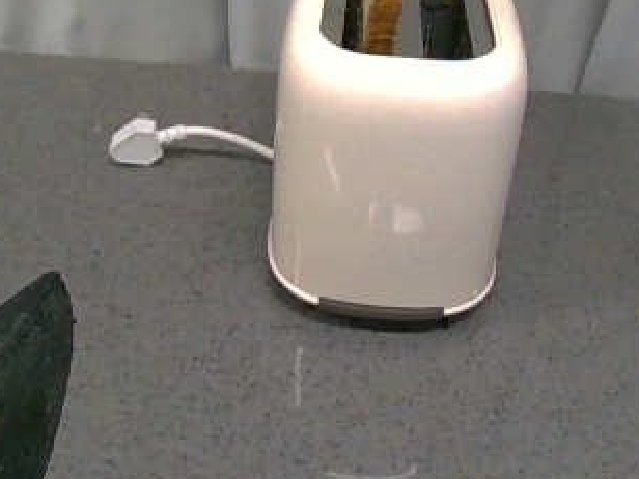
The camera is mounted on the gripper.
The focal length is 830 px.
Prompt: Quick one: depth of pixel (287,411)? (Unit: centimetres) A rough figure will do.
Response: It's about 44 centimetres away.

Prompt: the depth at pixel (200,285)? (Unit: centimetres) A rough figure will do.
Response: Maybe 51 centimetres.

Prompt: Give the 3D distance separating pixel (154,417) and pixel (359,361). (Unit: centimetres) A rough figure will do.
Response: About 11 centimetres.

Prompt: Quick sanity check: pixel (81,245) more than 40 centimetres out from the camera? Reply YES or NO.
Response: YES

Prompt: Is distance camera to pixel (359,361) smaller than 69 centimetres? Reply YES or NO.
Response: YES

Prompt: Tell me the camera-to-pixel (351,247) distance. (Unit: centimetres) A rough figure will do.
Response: I'd say 45 centimetres.

